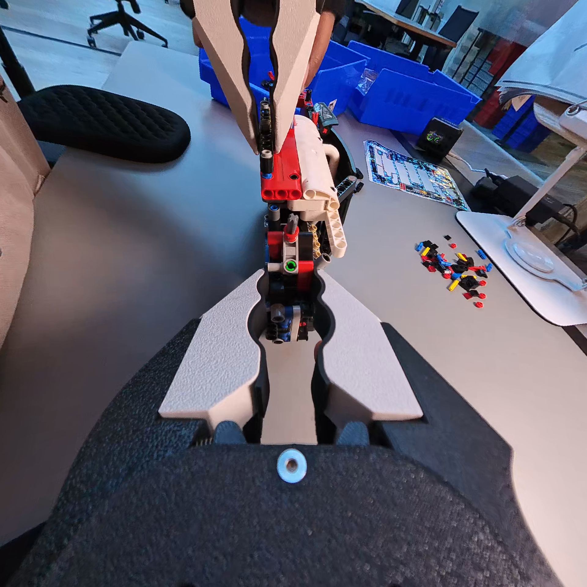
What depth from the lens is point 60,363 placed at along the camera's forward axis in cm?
16.1

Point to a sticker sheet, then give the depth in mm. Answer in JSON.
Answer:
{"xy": [413, 174], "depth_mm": 484}

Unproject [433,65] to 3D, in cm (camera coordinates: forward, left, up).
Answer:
(293.4, -166.7, 271.2)

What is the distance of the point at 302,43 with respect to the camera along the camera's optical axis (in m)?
0.125

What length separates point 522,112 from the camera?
3.647 m

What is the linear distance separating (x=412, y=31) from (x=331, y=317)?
11.794 ft

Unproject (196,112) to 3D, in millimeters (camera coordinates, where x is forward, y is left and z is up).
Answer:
(411, 162, 301)

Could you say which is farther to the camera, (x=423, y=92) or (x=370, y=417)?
(x=423, y=92)

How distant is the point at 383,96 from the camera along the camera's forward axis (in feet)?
1.765

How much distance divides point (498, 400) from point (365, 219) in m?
0.252

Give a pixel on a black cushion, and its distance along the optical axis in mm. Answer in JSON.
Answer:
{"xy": [101, 122], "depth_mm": 294}

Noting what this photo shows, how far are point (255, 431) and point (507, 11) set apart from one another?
6064mm

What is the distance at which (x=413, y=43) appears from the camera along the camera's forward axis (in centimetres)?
322.8

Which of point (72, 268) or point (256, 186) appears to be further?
point (256, 186)

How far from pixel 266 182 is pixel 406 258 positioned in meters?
0.242

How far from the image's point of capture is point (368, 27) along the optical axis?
2807 mm

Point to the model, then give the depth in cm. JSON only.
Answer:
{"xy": [282, 171], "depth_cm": 14.6}

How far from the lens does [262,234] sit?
280 mm

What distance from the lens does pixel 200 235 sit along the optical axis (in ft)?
0.839

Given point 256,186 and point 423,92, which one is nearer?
point 256,186
